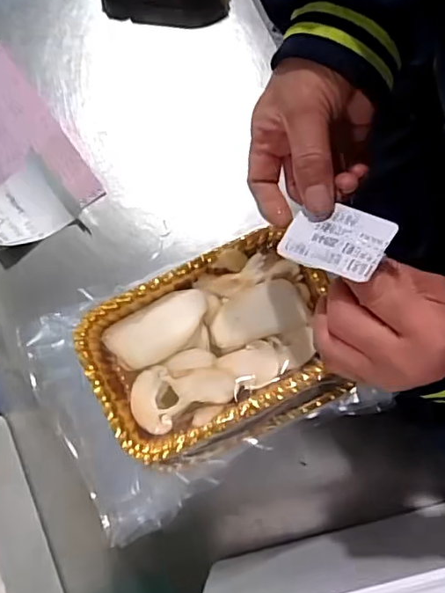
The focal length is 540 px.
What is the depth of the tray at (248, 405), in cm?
40.8
